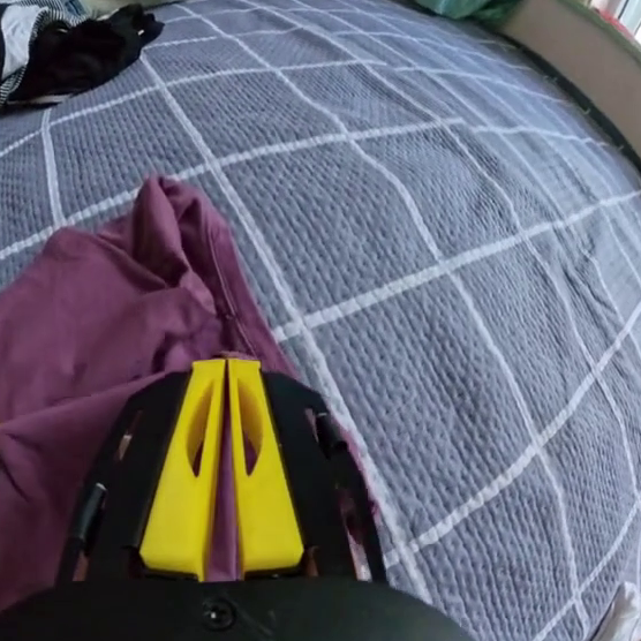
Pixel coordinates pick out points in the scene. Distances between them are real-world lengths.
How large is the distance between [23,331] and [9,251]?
12.5cm

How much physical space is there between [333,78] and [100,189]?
392 mm

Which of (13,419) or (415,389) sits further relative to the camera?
(415,389)

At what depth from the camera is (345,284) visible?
293 millimetres

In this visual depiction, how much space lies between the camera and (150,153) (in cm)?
30.5

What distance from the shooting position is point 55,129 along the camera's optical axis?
0.295 meters

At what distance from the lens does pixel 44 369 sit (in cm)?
17.4

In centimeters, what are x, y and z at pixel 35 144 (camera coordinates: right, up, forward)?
(-34.7, 25.1, 27.9)

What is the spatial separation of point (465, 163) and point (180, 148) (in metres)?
0.375

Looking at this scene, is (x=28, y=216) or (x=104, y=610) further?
(x=28, y=216)

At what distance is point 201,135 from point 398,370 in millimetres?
329

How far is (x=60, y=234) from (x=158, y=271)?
4.57 inches

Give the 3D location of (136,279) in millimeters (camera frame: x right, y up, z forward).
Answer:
(-141, 36, 225)

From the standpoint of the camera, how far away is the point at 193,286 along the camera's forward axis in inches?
8.78

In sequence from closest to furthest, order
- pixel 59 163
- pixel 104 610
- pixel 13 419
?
1. pixel 104 610
2. pixel 13 419
3. pixel 59 163

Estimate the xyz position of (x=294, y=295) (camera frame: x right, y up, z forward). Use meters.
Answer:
(-0.022, 0.021, 0.275)

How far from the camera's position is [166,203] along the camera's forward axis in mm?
240

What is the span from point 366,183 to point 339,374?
21.6 cm

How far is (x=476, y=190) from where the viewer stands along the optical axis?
403mm

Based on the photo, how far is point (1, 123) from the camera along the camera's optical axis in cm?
28.6

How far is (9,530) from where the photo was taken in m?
0.123

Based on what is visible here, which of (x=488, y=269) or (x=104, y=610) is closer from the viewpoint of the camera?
(x=104, y=610)

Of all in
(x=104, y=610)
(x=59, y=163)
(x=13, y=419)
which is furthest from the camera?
(x=59, y=163)
